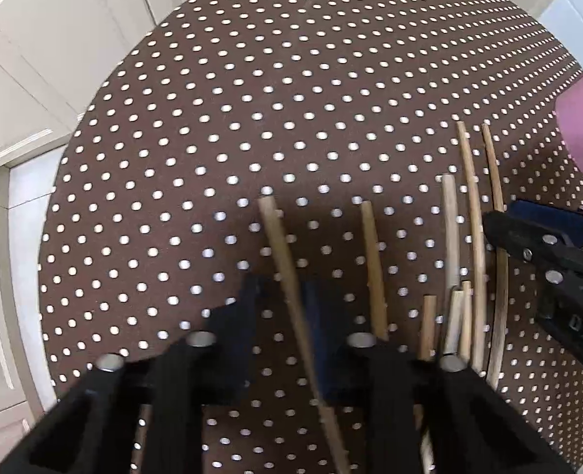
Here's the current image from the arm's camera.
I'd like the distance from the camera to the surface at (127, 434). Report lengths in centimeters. 5.4 cm
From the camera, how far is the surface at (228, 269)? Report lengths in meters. 0.123 m
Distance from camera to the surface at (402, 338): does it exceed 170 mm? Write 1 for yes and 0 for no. 0
